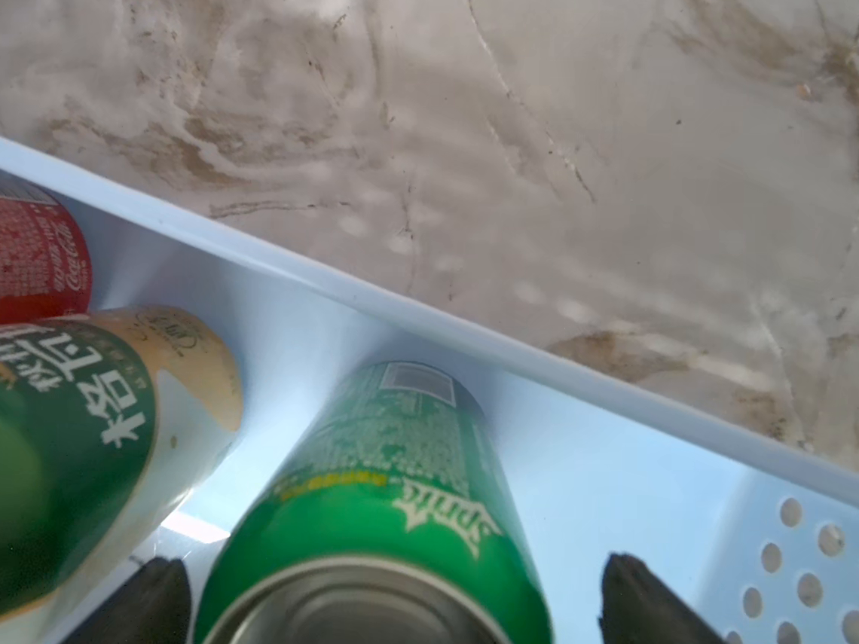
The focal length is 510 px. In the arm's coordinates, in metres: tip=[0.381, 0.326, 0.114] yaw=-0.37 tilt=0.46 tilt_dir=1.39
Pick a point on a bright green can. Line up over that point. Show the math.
Bright green can: at (370, 492)
Where the gripper would land: (398, 583)
Gap right in the picture ≈ -0.004 m
Gap up in the picture ≈ 0.020 m
Picture right, in the arm's axes = (cos(yaw), sin(yaw)) = (cos(-0.37), sin(-0.37)) = (0.932, -0.362)
Picture up, in the arm's axes = (-sin(yaw), cos(yaw)) = (0.362, 0.932)
Move = gap right · picture right + gap up · picture up = -0.004 · (0.932, -0.362) + 0.020 · (0.362, 0.932) = (0.004, 0.020) m
New position = tip + move = (0.381, 0.326) + (0.004, 0.020) = (0.385, 0.346) m
Length of the move = √(0.004² + 0.020²) = 0.02040 m
Lined up to begin with (within 0.02 m)? 0.02040 ≥ 0.02, so no
